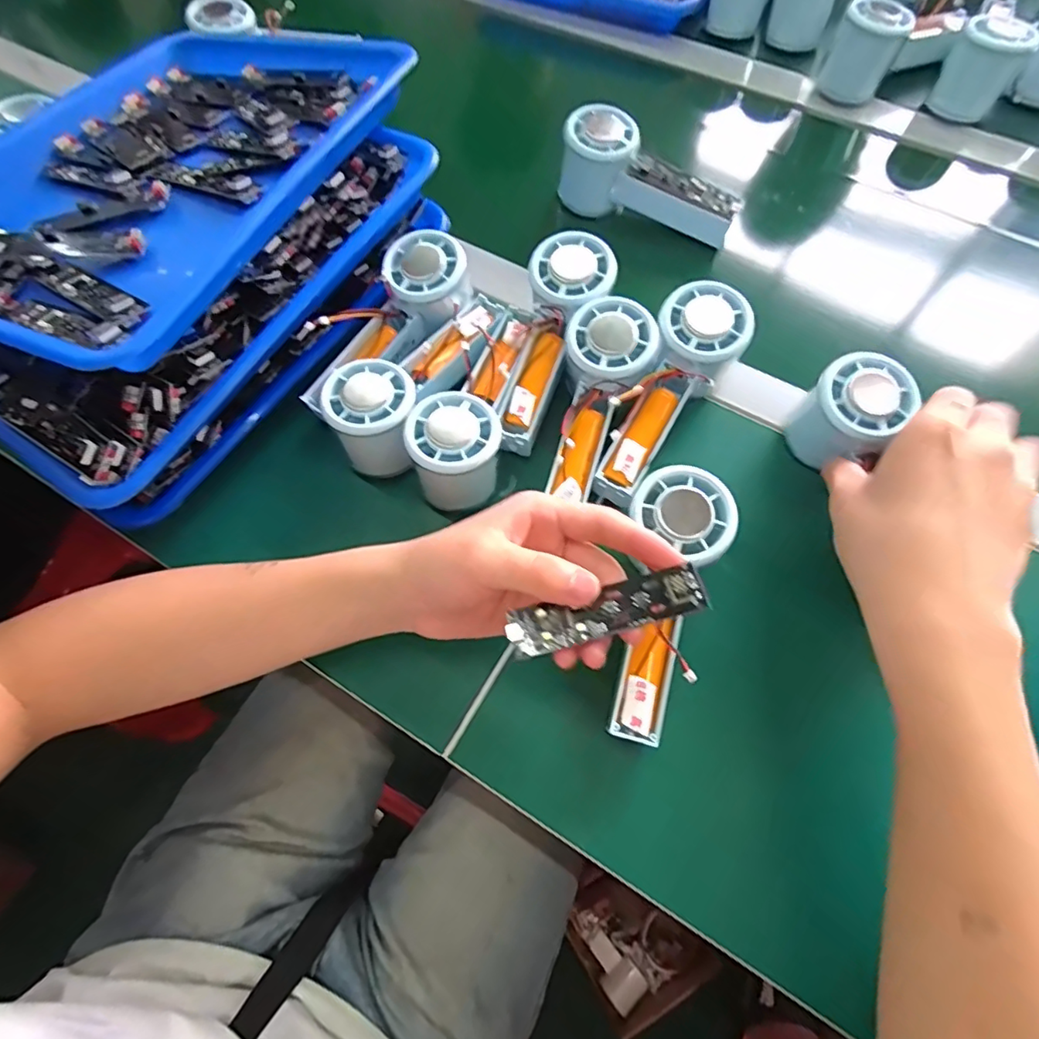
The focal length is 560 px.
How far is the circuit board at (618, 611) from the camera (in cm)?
26.0
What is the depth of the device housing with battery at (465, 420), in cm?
37.4
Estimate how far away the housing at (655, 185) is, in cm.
45.4
